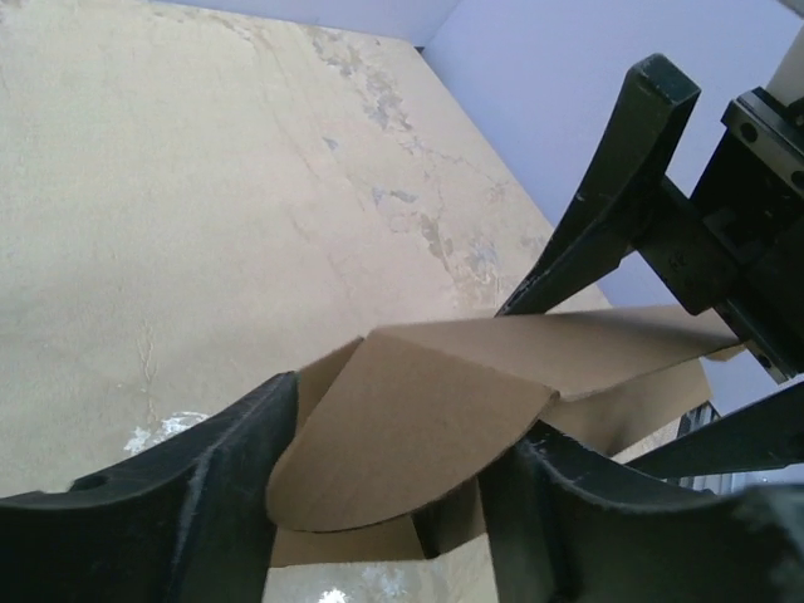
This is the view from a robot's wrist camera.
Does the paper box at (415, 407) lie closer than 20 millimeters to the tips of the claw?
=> no
